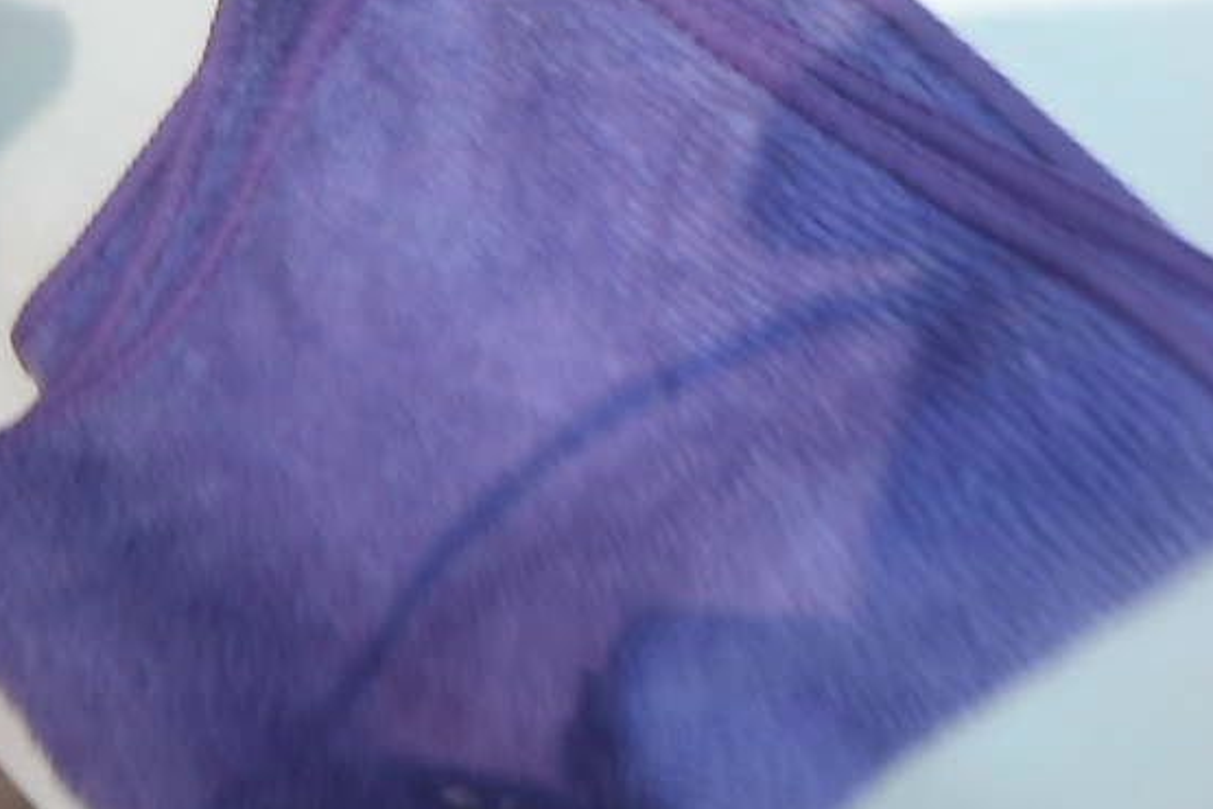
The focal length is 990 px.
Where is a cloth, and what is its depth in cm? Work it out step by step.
Position in the image: (595, 409)
Edges: (148, 146), (888, 763)
Size in the image = sqrt((888 - 148)**2 + (763 - 146)**2) = 963 px
True size ~ 15.0 cm
Depth = focal length * true size / size in the image = 990 * 15.0 / 963 = 15.4 cm
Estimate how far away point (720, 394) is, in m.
0.137
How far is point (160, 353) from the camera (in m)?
0.170
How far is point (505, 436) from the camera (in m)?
0.151
